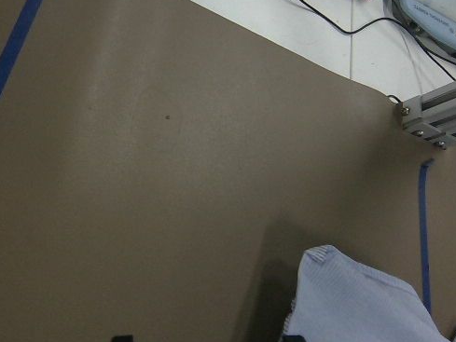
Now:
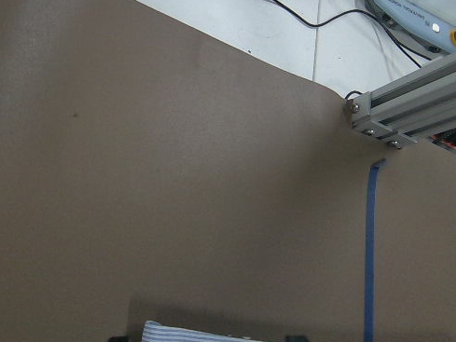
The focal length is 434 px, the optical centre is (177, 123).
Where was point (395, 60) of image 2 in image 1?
[422, 65]
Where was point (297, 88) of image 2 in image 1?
[352, 93]
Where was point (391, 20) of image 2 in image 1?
[418, 28]
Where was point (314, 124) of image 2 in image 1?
[370, 126]
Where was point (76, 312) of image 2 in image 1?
[183, 298]
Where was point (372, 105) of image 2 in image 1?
[423, 108]
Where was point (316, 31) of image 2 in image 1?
[351, 38]
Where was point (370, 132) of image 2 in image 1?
[420, 133]
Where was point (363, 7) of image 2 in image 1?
[391, 15]
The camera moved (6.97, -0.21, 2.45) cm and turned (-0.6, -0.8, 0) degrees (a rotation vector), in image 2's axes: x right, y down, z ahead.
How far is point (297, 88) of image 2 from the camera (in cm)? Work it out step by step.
Same point in image 1: (352, 93)
Lens distortion: small
Without the rotation = (352, 93) rotated by (0.6, 0.8, 0) degrees = (359, 88)
Disparity in x = 359 - 297 = 62 px
Pixels from centre = 359 - 177 = 182 px
Depth = (focal length * move right - pixels from centre * move ahead) / disparity = (434 * 6.97 - 182 * 2.45) / 62 = (3024.98 - 445.9) / 62 = 2579.08 / 62 = 41.6 cm
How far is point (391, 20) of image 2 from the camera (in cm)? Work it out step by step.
Same point in image 1: (418, 28)
Lens distortion: small
Without the rotation = (418, 28) rotated by (0.6, 0.8, 0) degrees = (427, 22)
Disparity in x = 427 - 391 = 36 px
Pixels from centre = 427 - 177 = 250 px
Depth = (focal length * move right - pixels from centre * move ahead) / disparity = (434 * 6.97 - 250 * 2.45) / 36 = (3024.98 - 612.5) / 36 = 2412.48 / 36 = 67.0 cm
